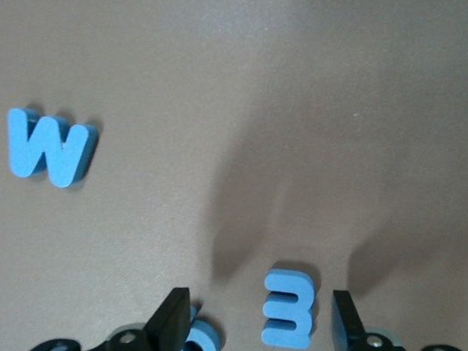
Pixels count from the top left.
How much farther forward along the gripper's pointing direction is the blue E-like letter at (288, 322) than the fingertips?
Close to 5 mm.
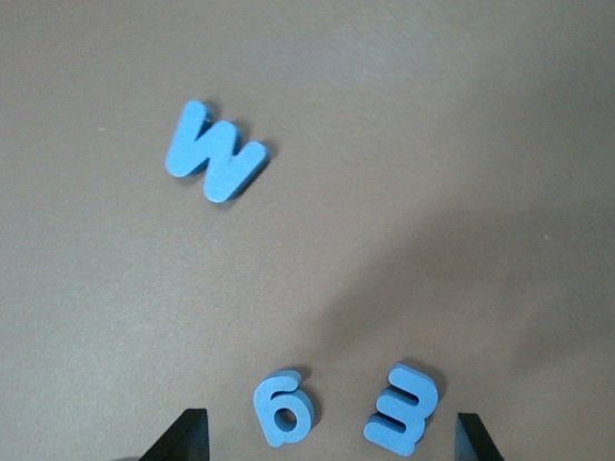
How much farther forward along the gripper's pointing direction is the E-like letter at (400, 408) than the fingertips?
Close to 24 mm.
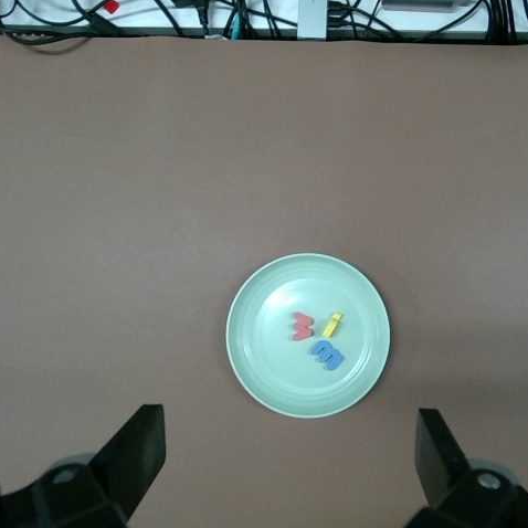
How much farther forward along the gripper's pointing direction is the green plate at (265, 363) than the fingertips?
Close to 367 mm.
